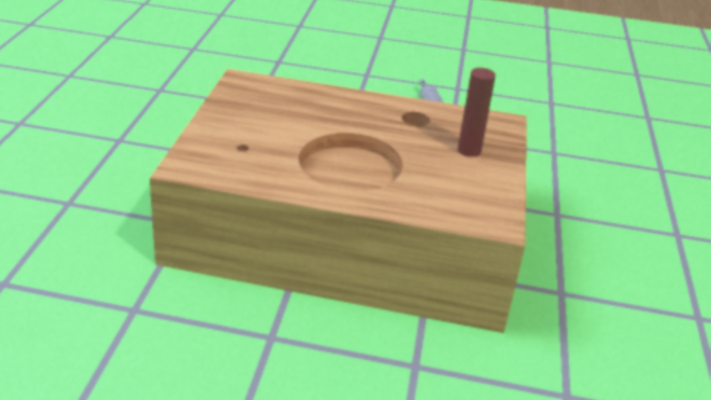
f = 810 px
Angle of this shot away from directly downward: 53°
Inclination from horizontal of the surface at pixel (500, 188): 0°
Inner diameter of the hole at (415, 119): 1.2 centimeters
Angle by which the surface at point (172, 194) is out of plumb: 0°
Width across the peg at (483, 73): 0.9 centimeters
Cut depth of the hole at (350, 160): 0.7 centimeters
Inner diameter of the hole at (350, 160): 3.9 centimeters
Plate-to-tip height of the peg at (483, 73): 3.4 centimeters
